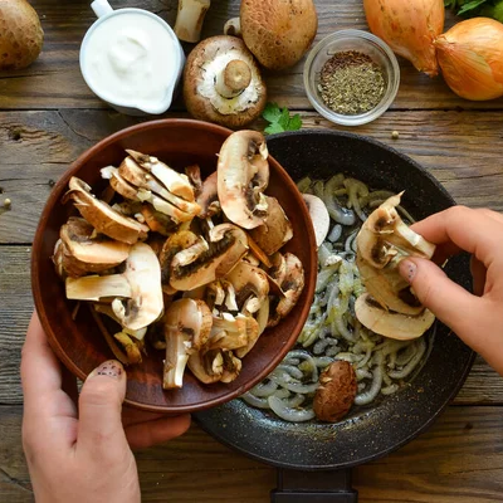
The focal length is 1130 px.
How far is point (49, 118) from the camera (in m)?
0.837
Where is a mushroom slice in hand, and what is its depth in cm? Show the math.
Location: (387, 257)
Opposite edges: (384, 201), (395, 311)
Span in pixels = sqrt((395 - 384)**2 + (311 - 201)**2) = 111 px
Actual span ~ 7.0 cm
Distance from the camera = focal length * actual span / span in pixels = 1130 * 7.0 / 111 = 71.3 cm
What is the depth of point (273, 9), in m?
0.790
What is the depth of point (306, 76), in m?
0.833
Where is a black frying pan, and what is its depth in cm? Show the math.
Location: (385, 411)
Opposite edges: (325, 499), (385, 145)
Span in pixels = sqrt((385 - 325)**2 + (499 - 145)**2) = 359 px
Actual span ~ 25.0 cm
Distance from the camera = focal length * actual span / span in pixels = 1130 * 25.0 / 359 = 78.7 cm
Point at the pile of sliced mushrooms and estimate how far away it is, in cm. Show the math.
Location: (184, 259)
Opposite edges: (60, 237), (302, 282)
Span in pixels = sqrt((302 - 60)**2 + (282 - 237)**2) = 246 px
Actual span ~ 14.4 cm
Distance from the camera = focal length * actual span / span in pixels = 1130 * 14.4 / 246 = 66.1 cm
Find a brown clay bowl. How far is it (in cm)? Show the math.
Location: (84, 331)
Opposite edges: (155, 122), (167, 411)
Span in pixels = sqrt((167 - 155)**2 + (411 - 122)**2) = 289 px
Actual span ~ 17.4 cm
Distance from the camera = focal length * actual span / span in pixels = 1130 * 17.4 / 289 = 68.0 cm
